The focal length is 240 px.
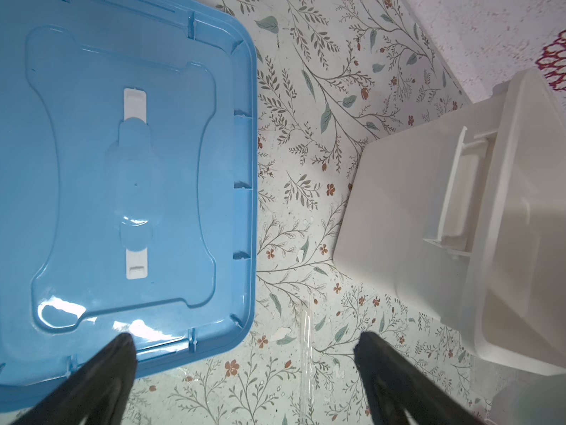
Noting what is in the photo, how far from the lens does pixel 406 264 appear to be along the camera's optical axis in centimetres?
25.5

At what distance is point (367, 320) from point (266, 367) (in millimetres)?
187

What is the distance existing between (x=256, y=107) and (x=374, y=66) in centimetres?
23.1

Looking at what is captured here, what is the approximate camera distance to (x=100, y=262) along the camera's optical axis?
193 mm

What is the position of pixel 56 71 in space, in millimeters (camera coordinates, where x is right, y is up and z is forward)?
(-186, 109, 170)

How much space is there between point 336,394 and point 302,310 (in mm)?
152

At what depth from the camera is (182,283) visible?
0.234 m

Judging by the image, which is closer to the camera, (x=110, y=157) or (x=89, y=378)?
(x=89, y=378)

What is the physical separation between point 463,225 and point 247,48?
0.261 m

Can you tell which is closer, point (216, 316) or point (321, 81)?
point (216, 316)

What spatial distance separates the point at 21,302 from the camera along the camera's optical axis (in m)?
0.163

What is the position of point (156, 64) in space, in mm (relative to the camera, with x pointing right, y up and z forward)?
(-121, 132, 211)

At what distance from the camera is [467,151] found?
237mm

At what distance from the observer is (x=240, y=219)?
0.267m

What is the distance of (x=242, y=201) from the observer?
26.7 centimetres

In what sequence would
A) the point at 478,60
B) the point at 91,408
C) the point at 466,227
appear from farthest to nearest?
1. the point at 478,60
2. the point at 466,227
3. the point at 91,408

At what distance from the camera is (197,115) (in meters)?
0.235

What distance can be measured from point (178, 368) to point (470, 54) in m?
0.698

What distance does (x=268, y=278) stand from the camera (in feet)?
0.980

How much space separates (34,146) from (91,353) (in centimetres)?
17.3

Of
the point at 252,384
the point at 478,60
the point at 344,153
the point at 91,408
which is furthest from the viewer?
the point at 478,60

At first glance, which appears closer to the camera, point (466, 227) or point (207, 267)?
point (466, 227)

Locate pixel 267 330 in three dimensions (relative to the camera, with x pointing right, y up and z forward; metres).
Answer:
(-0.022, -0.139, 0.301)
